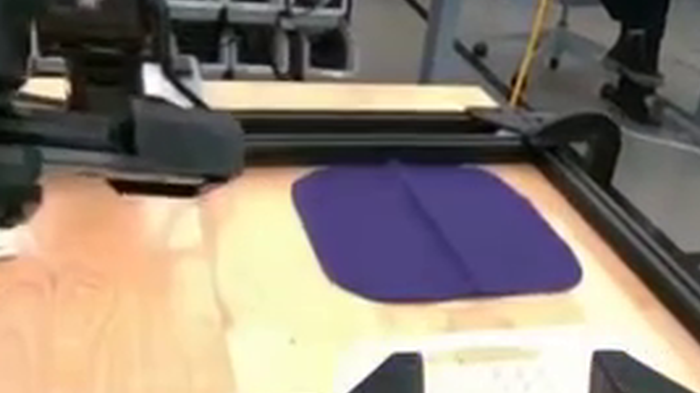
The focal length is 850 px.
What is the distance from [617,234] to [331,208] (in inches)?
8.55

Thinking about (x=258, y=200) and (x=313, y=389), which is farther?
(x=258, y=200)

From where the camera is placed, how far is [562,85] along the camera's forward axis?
10.972 feet

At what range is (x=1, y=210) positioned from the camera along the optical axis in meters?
0.23

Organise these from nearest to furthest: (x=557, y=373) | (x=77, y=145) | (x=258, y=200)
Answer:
1. (x=77, y=145)
2. (x=557, y=373)
3. (x=258, y=200)

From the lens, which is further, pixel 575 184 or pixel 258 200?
pixel 575 184

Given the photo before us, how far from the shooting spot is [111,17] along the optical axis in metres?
0.60

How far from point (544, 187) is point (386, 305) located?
234 millimetres

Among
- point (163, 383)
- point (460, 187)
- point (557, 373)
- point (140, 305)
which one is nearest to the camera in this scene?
point (557, 373)

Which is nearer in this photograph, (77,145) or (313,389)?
(77,145)

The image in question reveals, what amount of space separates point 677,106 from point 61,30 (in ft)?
9.82

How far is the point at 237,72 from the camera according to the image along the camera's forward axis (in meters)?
2.29

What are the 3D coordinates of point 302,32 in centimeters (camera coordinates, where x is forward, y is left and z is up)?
(230.4, 11.9, 43.5)

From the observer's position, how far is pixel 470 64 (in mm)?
3405

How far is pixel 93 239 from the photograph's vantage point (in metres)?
0.57

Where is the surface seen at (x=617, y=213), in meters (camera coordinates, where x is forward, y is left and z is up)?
(0.652, -0.212, -0.014)

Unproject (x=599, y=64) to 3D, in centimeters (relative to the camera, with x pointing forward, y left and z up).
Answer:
(353.9, -106.2, 55.9)

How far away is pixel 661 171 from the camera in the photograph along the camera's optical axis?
2843 millimetres

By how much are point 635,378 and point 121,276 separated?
1.572ft

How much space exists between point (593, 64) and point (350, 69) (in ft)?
5.11

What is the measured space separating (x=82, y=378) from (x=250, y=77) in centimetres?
191.4

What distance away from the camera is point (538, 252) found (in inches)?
24.06

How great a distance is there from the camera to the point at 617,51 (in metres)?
3.13
